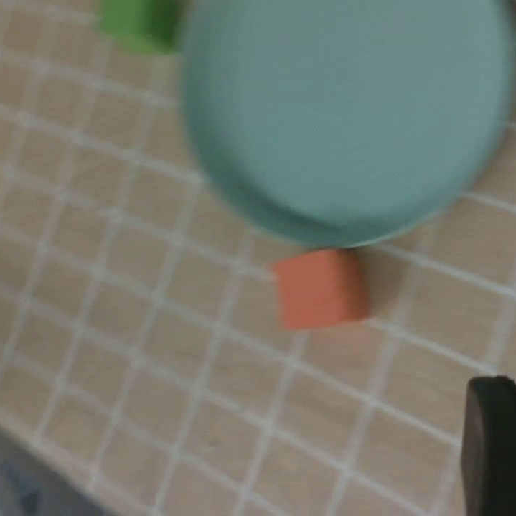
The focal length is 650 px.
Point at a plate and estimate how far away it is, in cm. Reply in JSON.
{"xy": [349, 91], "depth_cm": 35.8}
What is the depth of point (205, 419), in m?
0.38
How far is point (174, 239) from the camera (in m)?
0.40
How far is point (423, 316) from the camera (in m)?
0.33
